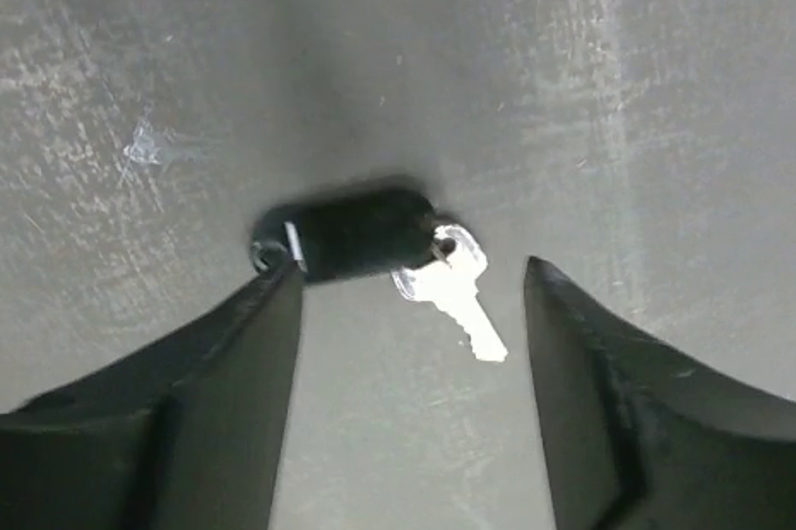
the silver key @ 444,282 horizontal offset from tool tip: 0.010 meters to the right
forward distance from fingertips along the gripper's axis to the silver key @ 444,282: 0.020 meters
